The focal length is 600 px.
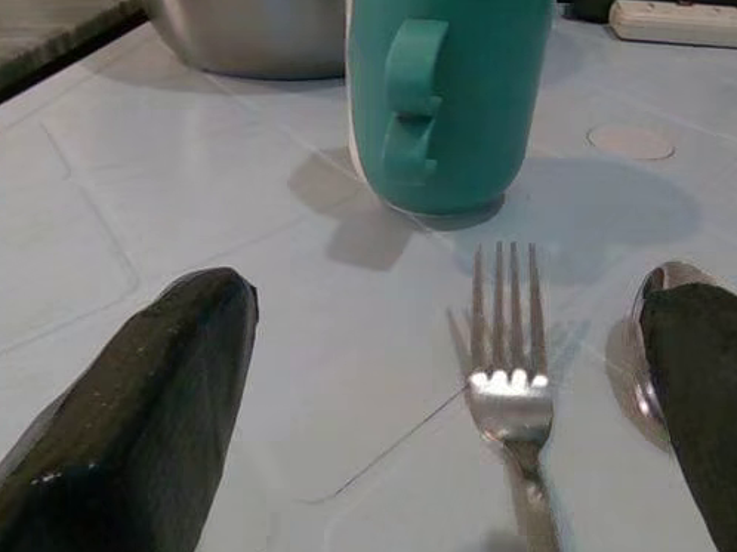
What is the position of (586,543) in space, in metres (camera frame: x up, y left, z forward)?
(-0.062, -0.051, 0.140)

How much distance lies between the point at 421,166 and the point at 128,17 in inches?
19.97

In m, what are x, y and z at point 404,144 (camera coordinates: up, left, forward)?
(0.044, -0.012, 0.203)

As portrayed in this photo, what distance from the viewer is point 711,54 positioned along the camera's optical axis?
48.3cm

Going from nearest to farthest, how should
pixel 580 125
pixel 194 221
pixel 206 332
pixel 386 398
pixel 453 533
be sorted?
pixel 206 332
pixel 453 533
pixel 386 398
pixel 194 221
pixel 580 125

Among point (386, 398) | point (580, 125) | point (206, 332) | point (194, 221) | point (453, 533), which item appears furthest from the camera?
point (580, 125)

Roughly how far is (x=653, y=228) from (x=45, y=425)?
250mm

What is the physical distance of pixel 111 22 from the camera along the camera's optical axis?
1.847ft

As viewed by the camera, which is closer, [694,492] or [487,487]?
[694,492]

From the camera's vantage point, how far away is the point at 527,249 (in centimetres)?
24.1

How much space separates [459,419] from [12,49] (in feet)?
1.48

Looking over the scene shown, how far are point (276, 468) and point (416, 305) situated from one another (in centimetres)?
7.8

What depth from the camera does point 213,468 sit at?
84 millimetres

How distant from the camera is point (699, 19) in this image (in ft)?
1.62

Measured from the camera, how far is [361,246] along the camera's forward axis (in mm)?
240

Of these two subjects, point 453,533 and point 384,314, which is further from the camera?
point 384,314

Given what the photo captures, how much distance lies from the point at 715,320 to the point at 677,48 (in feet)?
1.65

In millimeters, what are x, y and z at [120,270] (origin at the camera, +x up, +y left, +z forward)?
(2, 92, 226)

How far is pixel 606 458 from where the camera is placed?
16.0cm

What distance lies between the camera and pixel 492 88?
210 mm

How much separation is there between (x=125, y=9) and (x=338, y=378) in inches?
21.37

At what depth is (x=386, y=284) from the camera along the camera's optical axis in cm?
21.9

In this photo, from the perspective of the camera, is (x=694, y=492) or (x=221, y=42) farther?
(x=221, y=42)
